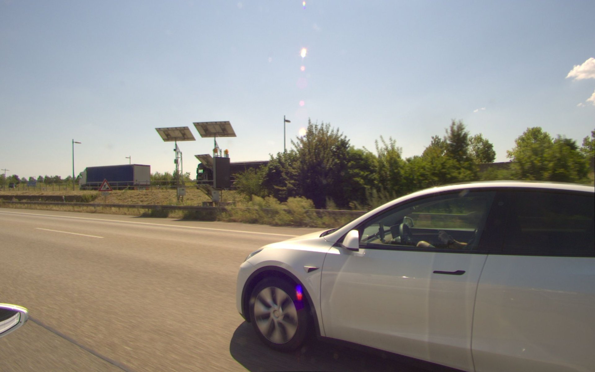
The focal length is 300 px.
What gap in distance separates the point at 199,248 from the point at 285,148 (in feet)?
61.2

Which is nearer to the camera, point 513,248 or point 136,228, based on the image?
point 513,248

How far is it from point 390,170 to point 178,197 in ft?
52.7

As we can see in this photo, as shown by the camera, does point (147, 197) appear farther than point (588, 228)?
Yes

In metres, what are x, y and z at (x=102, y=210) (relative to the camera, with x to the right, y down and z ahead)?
(-15.90, 1.49, 24.72)

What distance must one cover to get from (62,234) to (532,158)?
62.2ft

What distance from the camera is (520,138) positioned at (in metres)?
50.3

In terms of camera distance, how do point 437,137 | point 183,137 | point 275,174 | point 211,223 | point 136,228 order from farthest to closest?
point 437,137, point 183,137, point 275,174, point 211,223, point 136,228

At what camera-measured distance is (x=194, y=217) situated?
18633mm

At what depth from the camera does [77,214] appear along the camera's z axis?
21977 mm

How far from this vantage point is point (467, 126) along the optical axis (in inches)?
699

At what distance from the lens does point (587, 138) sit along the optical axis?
4892 cm

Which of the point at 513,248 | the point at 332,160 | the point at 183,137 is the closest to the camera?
the point at 513,248

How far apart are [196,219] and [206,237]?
8.07 meters

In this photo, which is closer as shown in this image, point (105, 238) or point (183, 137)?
point (105, 238)

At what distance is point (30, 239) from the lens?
10.3 m

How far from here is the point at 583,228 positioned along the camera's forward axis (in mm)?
1921

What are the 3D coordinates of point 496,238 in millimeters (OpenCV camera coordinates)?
(1963, 448, 3010)

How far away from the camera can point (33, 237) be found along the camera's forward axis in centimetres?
1071

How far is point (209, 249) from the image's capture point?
28.1 feet

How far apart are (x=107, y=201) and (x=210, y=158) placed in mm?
16106

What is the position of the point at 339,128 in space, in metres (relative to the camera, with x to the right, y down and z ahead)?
(2.86, -4.17, 21.00)

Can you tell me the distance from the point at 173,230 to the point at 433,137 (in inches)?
1632
